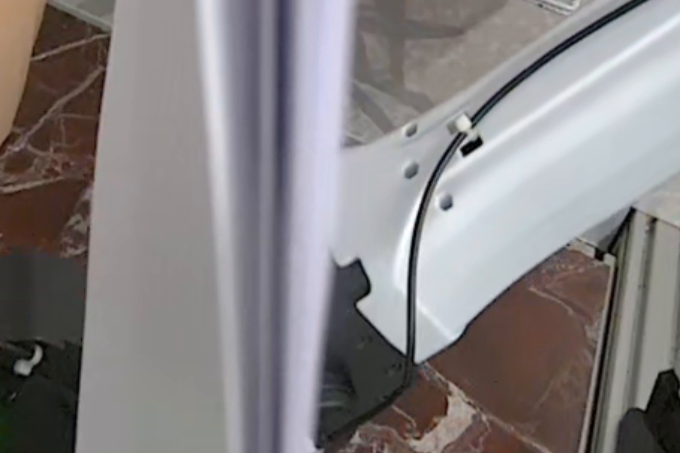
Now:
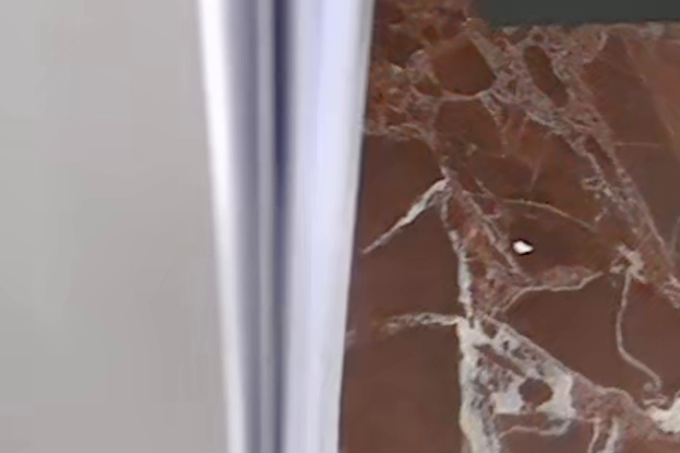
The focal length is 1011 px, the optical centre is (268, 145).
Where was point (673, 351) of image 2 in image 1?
[424, 406]
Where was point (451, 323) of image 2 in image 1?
hidden
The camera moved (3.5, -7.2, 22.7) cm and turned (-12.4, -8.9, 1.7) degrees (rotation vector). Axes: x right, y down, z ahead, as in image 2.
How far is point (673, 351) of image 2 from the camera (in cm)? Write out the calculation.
Match in image 1: (424, 406)
Lens distortion: small, but non-square pixels can throw off triangulation
Estimated depth ~ 43.9 cm
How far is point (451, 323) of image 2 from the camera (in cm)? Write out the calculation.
Match in image 1: hidden, so can't triangulate
Estimated depth ~ 43.7 cm
